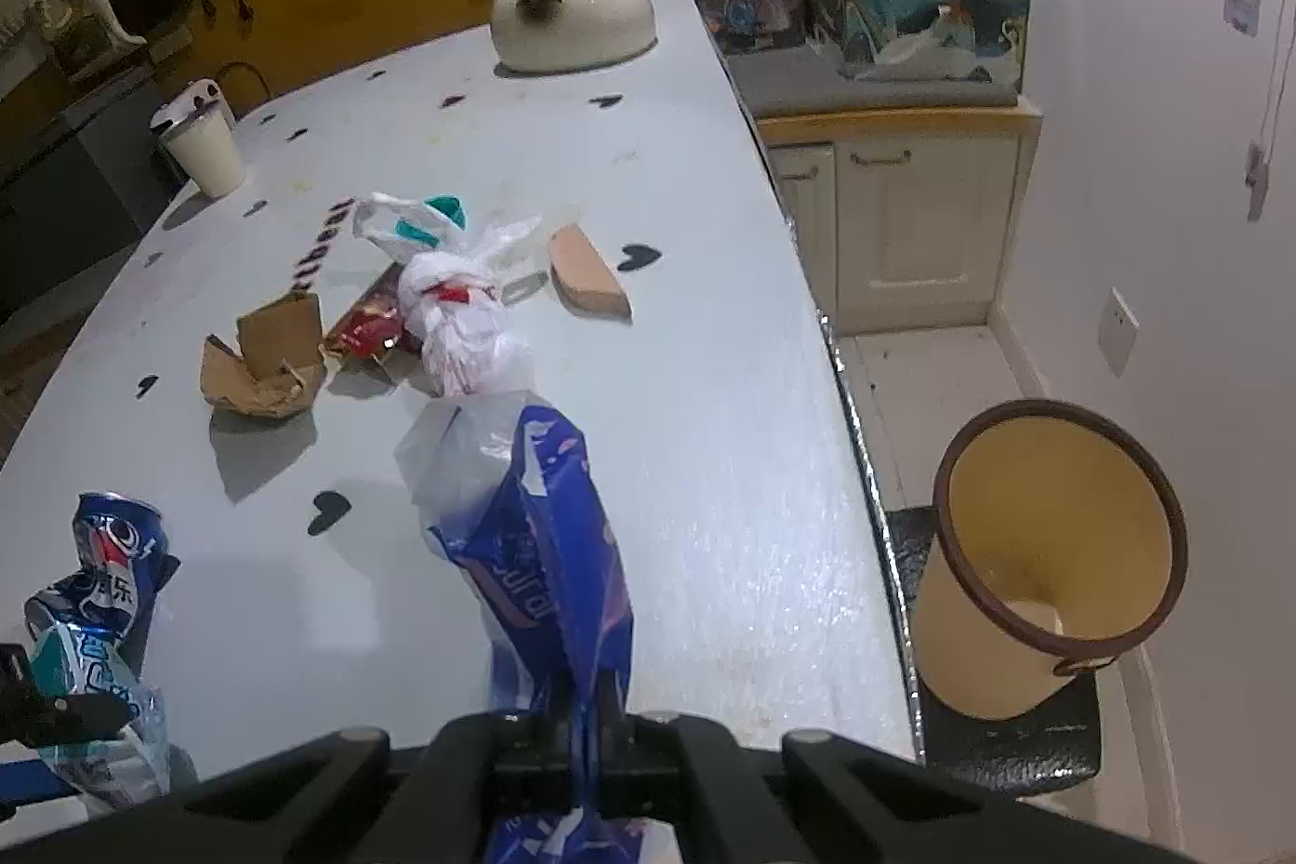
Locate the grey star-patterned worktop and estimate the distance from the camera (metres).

The camera can't see the grey star-patterned worktop from here.

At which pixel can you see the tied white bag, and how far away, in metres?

462,333, 0.311 meters

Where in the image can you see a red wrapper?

369,328

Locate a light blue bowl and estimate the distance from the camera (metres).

The camera can't see the light blue bowl from here.

